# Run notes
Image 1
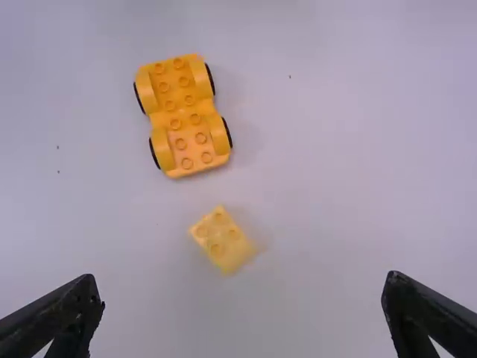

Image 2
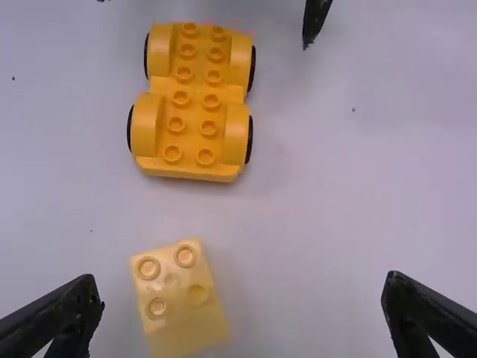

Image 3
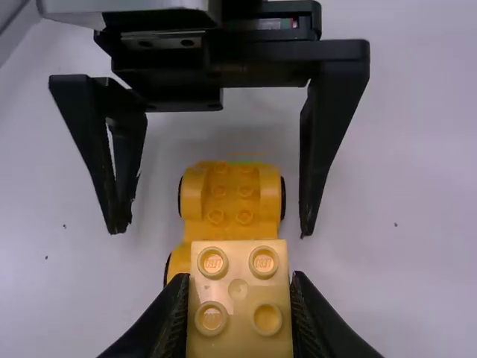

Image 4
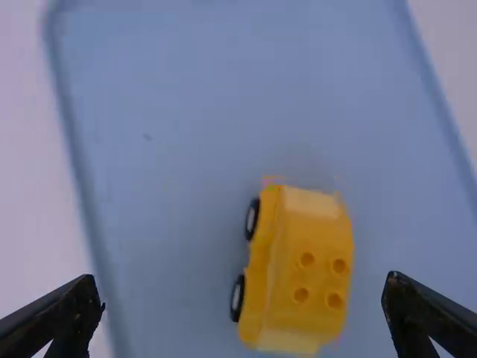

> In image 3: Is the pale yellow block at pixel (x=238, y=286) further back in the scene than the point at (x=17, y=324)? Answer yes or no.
No
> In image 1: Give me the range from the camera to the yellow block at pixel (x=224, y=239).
21.7cm
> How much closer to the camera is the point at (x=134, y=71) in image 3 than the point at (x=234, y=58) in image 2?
2.2cm
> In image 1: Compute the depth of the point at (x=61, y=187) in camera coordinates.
23.3cm
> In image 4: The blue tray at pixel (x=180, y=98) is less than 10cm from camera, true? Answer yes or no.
No
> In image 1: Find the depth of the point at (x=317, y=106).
25.8cm
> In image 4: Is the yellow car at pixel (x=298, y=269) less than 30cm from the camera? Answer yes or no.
Yes
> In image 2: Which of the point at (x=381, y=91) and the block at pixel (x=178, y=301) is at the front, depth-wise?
The block at pixel (x=178, y=301)
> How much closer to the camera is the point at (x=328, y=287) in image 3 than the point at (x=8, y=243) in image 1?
6.4cm
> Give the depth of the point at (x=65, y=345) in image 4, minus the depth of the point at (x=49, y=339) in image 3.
-7.0cm
